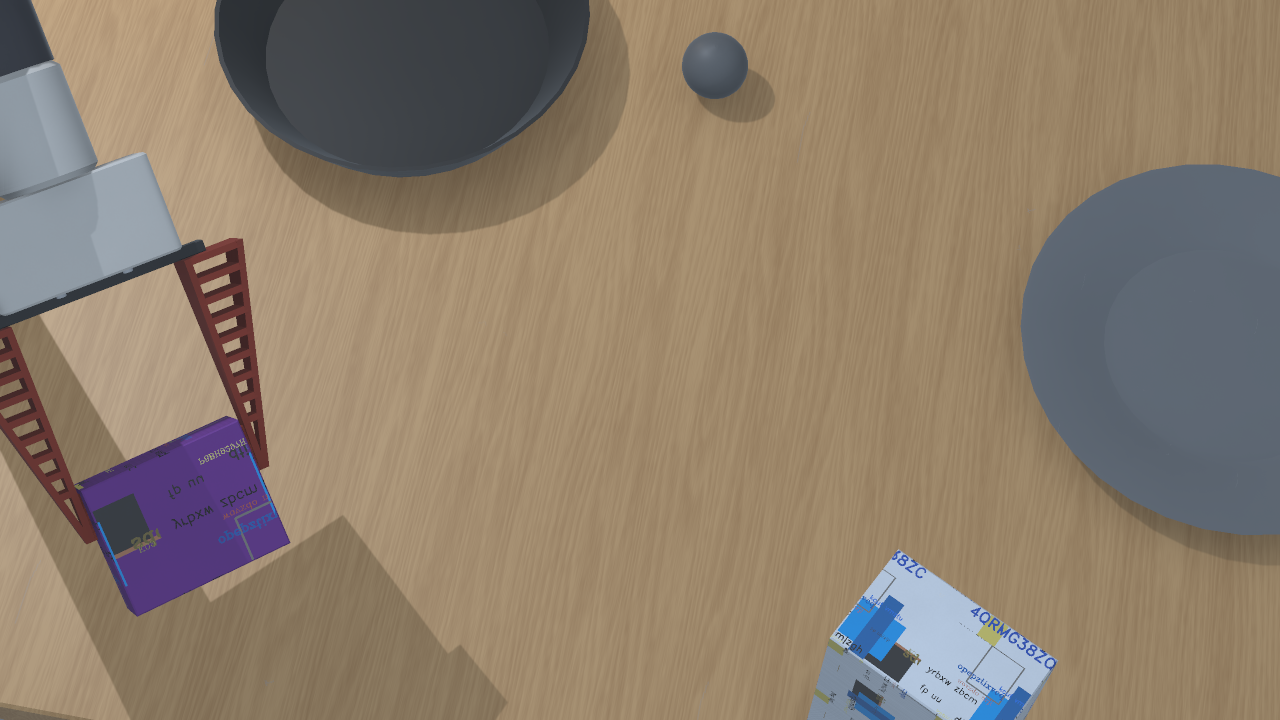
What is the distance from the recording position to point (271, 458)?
1.26 m

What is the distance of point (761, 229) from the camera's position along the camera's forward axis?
134.2 cm

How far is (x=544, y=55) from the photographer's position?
1.40 metres

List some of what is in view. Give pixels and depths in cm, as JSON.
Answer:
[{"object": "ball", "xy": [715, 65], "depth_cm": 135.2}]

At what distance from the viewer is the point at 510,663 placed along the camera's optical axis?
120.9 centimetres

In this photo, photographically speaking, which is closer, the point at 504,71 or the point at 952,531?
the point at 952,531

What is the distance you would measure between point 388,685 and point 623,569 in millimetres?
150

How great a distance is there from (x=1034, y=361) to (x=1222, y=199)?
6.91 inches

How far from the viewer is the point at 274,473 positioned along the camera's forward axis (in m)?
1.26

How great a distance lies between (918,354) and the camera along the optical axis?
1.30m

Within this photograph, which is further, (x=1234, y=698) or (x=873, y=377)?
(x=873, y=377)

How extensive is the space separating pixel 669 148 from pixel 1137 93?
0.31m

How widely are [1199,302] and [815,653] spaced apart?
0.34 meters

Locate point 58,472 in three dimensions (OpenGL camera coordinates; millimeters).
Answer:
(-282, -55, -1032)

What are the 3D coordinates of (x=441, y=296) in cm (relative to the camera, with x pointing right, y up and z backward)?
(-12.3, 3.9, -131.7)

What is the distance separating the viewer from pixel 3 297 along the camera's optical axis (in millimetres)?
1006

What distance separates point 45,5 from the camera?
141.3 centimetres
